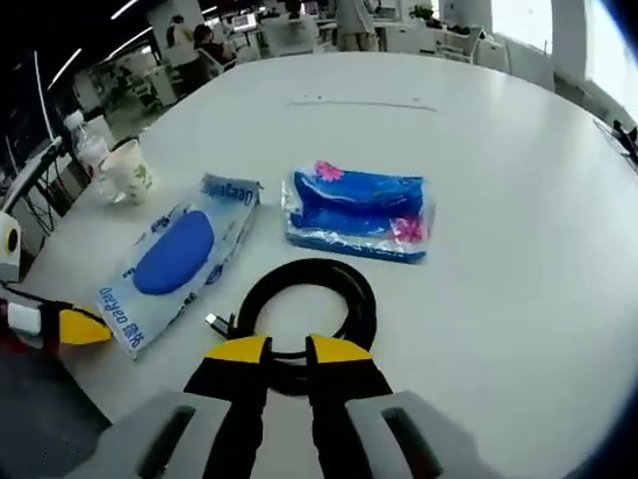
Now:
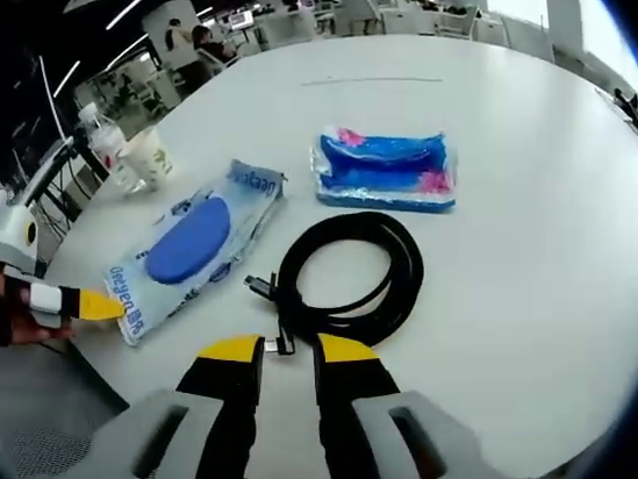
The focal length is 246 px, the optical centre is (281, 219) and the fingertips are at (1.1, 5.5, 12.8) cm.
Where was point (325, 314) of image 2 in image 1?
[279, 358]
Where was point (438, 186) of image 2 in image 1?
[411, 234]
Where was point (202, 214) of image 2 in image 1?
[183, 228]
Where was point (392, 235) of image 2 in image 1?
[353, 286]
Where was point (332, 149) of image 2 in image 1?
[306, 187]
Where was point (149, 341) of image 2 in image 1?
[135, 360]
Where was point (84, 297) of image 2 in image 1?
[64, 321]
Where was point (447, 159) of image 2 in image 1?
[424, 207]
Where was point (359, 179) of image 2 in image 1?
[330, 221]
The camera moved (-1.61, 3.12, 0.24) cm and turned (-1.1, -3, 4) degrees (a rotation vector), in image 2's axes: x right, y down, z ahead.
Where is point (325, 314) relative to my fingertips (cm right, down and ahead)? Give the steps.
In image 1: (279, 358)
Lens distortion: too large to triangulate
Depth ~ 15.0 cm
Right of the camera ~ 2.9 cm
Down from the camera ~ 6.2 cm
Offset = (right, down, depth) - fingertips = (2.9, 6.2, 15.0) - (1.1, 5.5, 12.8) = (1.8, 0.7, 2.2) cm
Between the fingers? no
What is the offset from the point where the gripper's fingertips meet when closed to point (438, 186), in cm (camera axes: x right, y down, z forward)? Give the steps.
In image 1: (411, 234)
Lens distortion: too large to triangulate
Depth ~ 18.8 cm
Right of the camera ~ 14.1 cm
Down from the camera ~ -3.0 cm
Offset = (right, down, depth) - fingertips = (14.1, -3.0, 18.8) - (1.1, 5.5, 12.8) = (13.0, -8.5, 6.0) cm
Between the fingers? no
